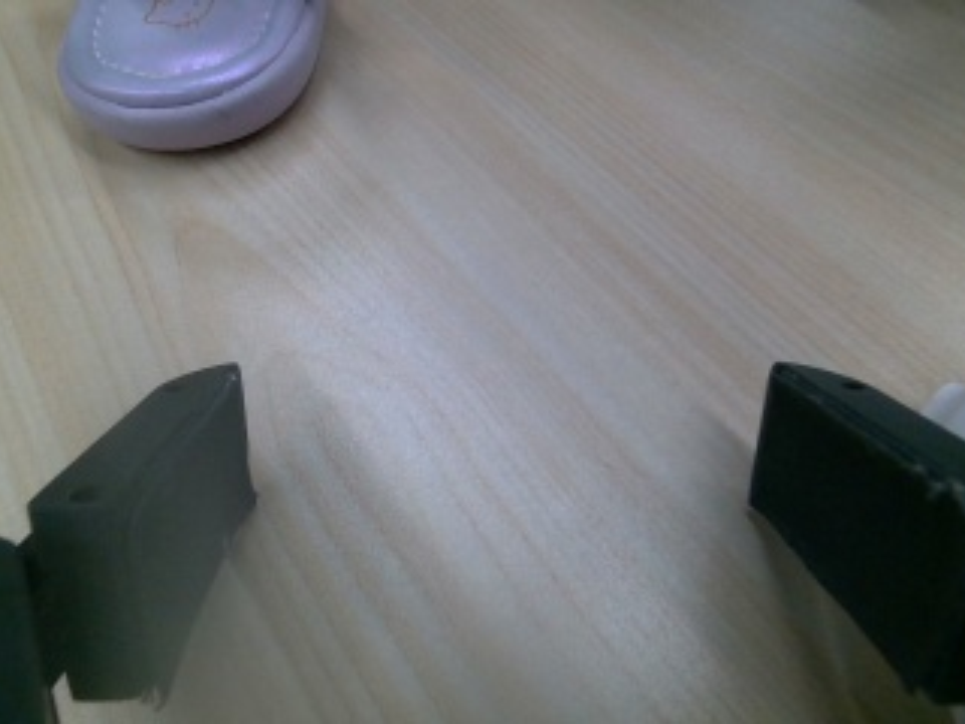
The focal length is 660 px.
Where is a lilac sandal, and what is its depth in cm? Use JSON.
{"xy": [188, 70], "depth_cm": 13.1}
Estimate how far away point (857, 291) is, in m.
0.12
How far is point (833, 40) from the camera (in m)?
0.15
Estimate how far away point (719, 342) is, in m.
0.12
